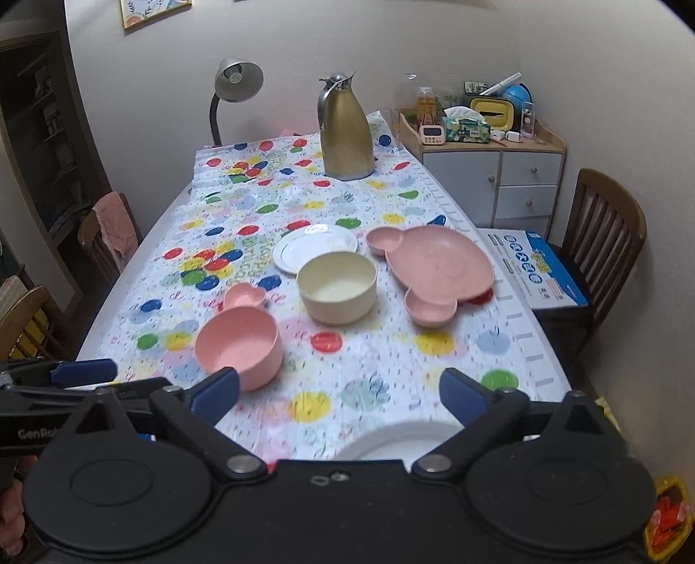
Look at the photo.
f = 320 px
Along the camera's viewing axis, the spot at pixel [164, 354] is 43.4 cm out.
The actual distance between the spot at pixel [353, 155] and the spot at pixel [130, 60] is close to 101.2 cm.
The estimated distance from the spot at pixel [165, 167] to the spot at pixel [164, 354] is 102.6 cm.
The spot at pixel [148, 114] has a depth from the camera of 96.4 cm.
The camera sees the spot at pixel [130, 60] at a depth of 79.5 cm.
The real-world distance between the spot at pixel [148, 114] and the spot at pixel [388, 403] is approximately 131.8 cm.
